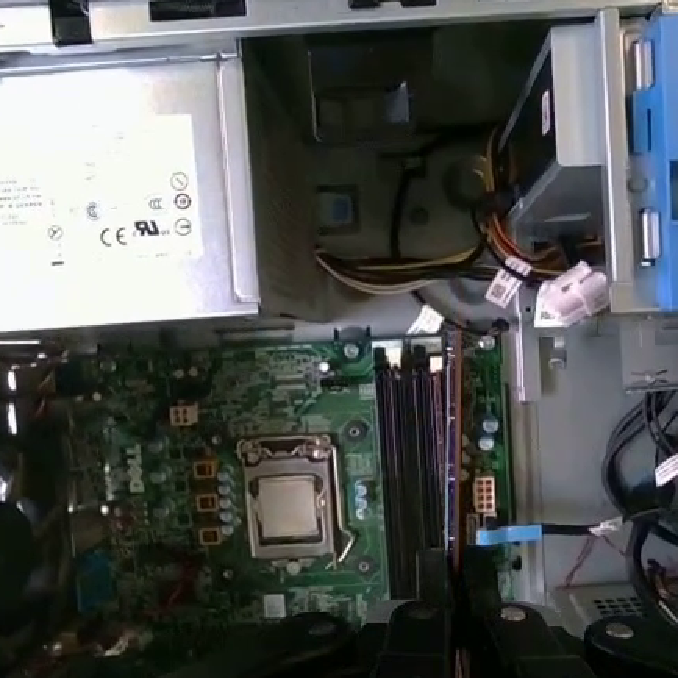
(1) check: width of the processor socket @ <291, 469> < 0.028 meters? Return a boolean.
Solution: false
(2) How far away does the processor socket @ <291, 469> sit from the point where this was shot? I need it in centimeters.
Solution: 33.2
